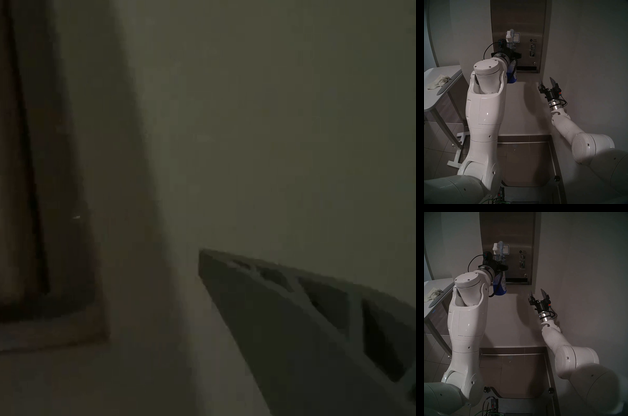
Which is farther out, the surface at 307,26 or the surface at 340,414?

the surface at 307,26

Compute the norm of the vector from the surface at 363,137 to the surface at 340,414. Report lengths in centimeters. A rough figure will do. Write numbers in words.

eighteen centimetres

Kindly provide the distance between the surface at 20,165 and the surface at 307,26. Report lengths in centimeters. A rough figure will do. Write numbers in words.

fifteen centimetres

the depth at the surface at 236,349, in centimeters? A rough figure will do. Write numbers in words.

twenty-three centimetres

